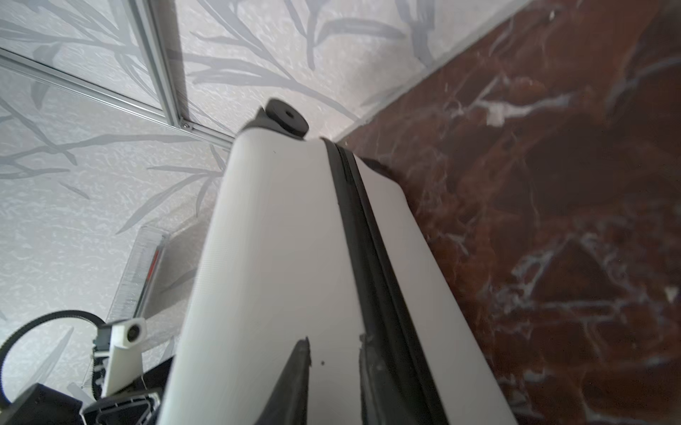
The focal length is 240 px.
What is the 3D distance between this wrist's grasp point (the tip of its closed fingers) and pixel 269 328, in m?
0.035

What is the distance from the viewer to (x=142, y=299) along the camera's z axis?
60.4cm

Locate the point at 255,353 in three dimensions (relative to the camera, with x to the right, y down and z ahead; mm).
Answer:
(-33, 57, 105)

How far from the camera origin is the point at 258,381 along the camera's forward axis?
100 mm

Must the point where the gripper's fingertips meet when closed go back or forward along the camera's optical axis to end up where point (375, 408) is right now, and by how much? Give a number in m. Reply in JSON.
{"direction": "back", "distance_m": 0.032}

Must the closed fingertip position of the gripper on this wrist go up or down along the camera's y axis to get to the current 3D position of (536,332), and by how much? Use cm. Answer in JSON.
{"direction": "down", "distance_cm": 2.6}

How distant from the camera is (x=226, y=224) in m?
0.138

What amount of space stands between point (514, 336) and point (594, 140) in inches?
5.48

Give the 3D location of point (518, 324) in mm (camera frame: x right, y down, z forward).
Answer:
(137, 76, 176)

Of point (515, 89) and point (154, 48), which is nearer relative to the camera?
point (515, 89)

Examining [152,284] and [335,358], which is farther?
[152,284]

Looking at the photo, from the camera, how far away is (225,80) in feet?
1.705

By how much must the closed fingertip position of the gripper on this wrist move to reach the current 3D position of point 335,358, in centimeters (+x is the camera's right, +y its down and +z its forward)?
(0.3, 1.9, 2.9)

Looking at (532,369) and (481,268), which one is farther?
(481,268)

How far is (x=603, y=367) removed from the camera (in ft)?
0.447

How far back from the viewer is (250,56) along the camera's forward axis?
0.439m

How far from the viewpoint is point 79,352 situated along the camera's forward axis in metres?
0.630

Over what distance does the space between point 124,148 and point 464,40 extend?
2.798 ft

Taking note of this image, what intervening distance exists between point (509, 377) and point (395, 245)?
0.385ft

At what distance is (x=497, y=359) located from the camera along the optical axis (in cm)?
18.3

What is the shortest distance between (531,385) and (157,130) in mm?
933

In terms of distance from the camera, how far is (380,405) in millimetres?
62

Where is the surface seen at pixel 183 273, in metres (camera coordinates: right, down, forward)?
(-0.454, 0.170, 0.737)

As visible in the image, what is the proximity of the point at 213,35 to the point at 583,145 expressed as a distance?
51.2cm

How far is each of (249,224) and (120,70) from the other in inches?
27.24

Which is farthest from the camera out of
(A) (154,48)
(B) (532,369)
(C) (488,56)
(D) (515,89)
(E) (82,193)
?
(E) (82,193)

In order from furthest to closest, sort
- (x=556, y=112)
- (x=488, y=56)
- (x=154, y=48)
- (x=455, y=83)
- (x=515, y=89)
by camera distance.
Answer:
(x=154, y=48) → (x=455, y=83) → (x=488, y=56) → (x=515, y=89) → (x=556, y=112)
